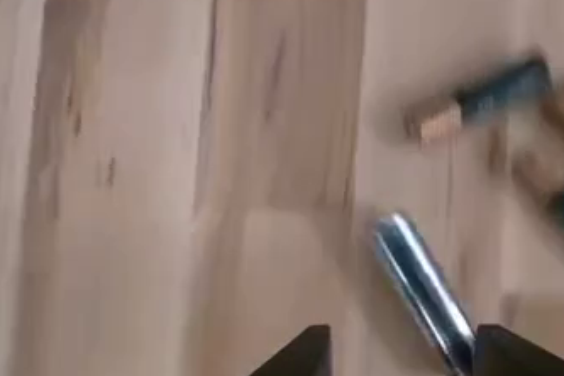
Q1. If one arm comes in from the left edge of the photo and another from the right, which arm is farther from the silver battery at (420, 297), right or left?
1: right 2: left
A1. 2

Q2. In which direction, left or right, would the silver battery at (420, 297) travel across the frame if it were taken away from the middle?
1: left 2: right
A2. 2

